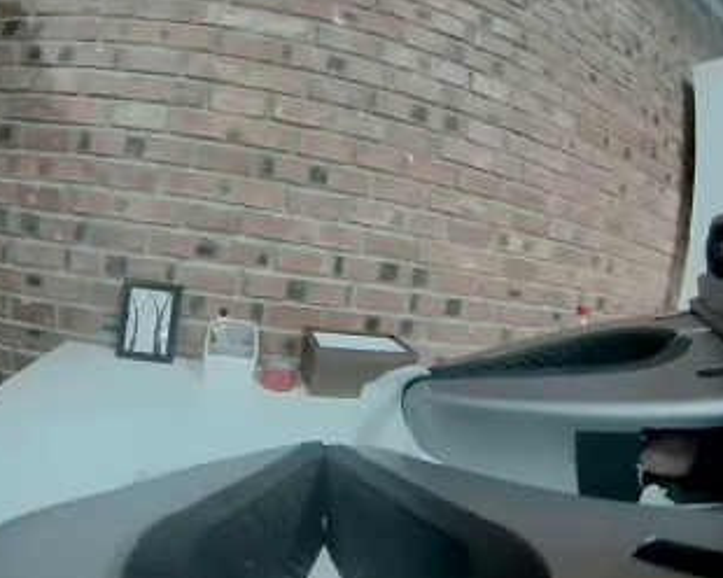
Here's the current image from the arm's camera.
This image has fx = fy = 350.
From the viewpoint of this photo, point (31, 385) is 39.1 cm away.
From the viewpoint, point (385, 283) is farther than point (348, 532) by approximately 66.8 cm.
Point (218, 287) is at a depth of 65.3 cm.
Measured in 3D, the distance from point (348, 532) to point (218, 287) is 63.1 cm.
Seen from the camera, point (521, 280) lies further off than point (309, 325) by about 14.8 cm.
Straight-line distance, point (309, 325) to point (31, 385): 51.4 cm.
